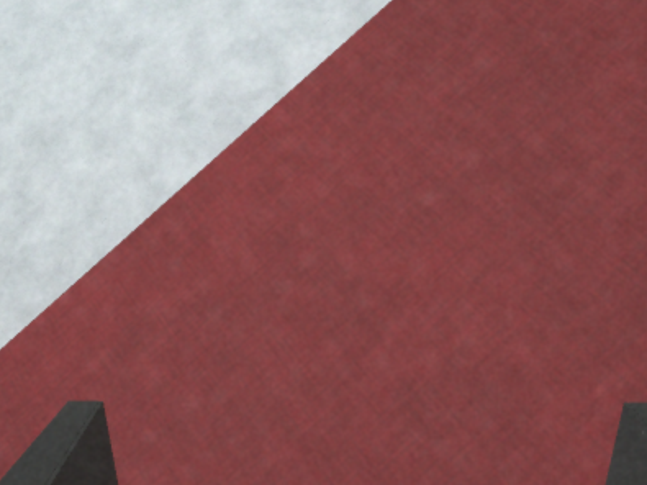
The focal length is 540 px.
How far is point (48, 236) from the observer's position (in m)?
0.988

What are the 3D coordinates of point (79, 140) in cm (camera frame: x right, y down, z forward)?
(-47.6, -19.9, 104.0)

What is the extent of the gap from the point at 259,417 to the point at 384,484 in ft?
0.127

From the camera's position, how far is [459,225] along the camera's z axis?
6.16 inches

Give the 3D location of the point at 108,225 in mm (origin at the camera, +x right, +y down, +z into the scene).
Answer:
(-389, -31, 965)

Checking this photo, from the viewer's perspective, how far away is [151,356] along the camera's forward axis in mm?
166

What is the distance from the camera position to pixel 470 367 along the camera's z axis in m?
0.144

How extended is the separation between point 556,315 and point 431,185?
0.050 metres

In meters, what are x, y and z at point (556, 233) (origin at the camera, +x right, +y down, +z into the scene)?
(0.064, -0.002, 0.150)

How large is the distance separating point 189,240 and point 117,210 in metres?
0.863

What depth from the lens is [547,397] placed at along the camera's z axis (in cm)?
13.8

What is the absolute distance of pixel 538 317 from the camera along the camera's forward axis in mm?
144

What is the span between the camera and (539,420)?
0.449ft

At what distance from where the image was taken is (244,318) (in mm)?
163

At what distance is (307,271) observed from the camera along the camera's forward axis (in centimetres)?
16.3
